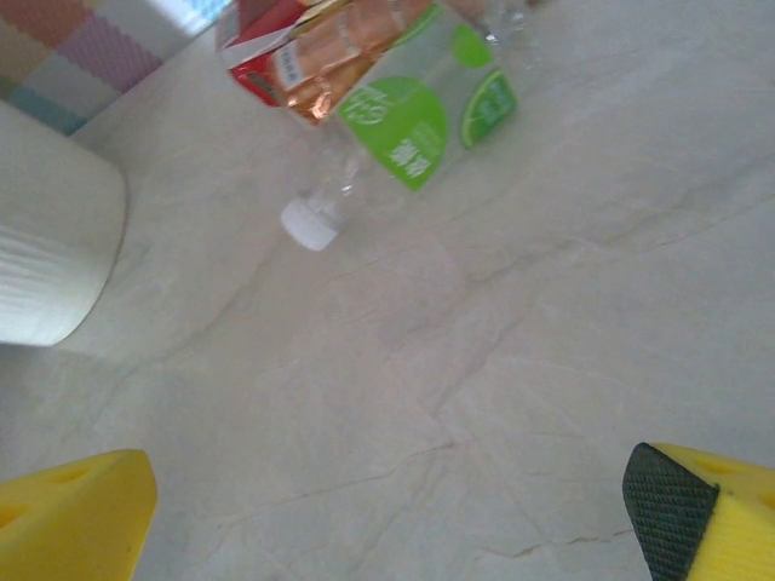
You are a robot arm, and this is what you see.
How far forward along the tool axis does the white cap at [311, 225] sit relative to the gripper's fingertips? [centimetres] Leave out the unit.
18.9

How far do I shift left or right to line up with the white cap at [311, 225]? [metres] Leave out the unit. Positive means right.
-0.042

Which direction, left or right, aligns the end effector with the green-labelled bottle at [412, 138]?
right

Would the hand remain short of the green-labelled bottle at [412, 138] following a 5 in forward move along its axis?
Yes.

